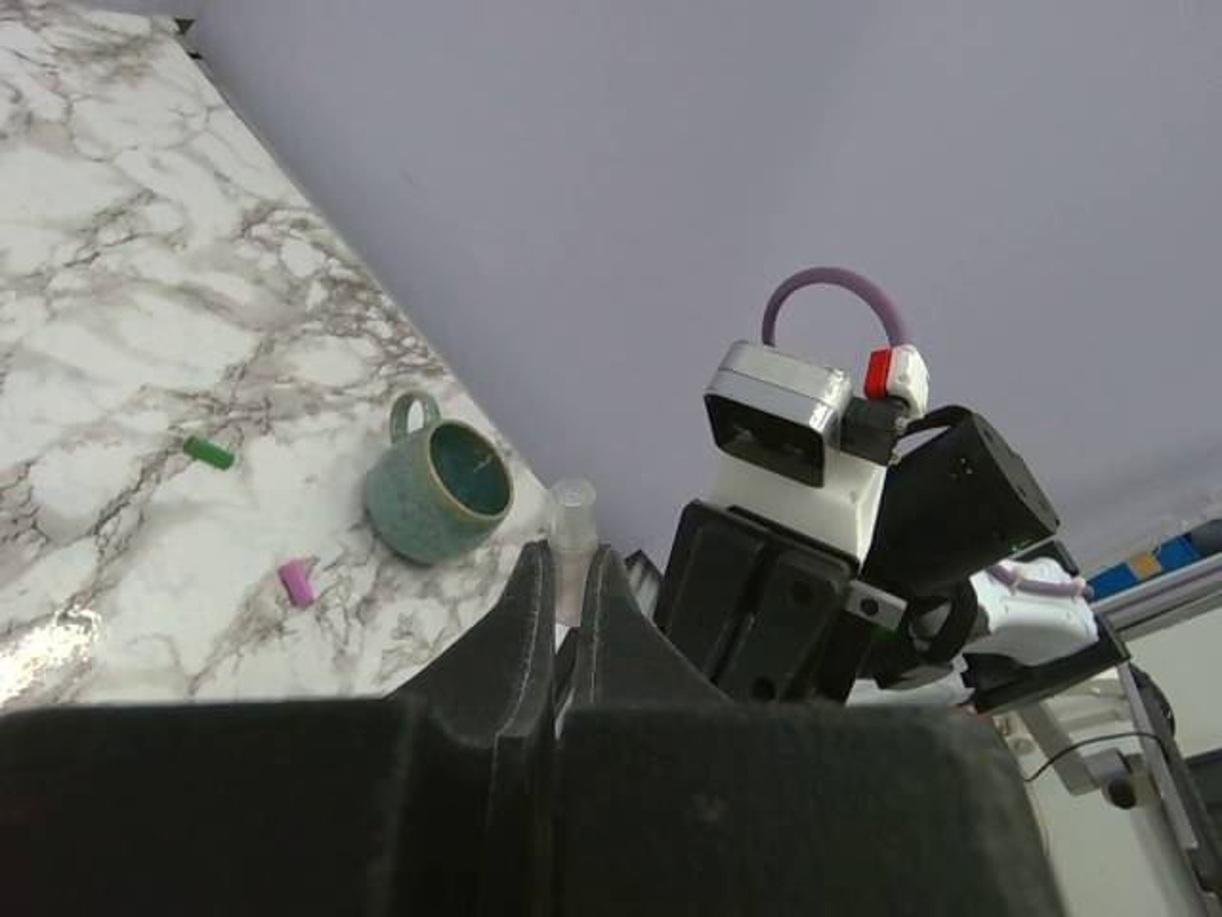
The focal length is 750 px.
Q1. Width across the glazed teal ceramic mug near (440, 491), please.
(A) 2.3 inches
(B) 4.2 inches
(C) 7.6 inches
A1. (B)

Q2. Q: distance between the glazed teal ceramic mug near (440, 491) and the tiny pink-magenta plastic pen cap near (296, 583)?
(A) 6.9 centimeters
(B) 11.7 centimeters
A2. (B)

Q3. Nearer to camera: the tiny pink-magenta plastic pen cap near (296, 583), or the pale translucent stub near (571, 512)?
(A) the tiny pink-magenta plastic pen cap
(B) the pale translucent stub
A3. (B)

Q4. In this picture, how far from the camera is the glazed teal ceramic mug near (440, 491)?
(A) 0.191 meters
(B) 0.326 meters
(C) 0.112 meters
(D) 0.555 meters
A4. (D)

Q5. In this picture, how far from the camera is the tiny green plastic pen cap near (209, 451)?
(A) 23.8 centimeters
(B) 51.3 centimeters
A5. (B)

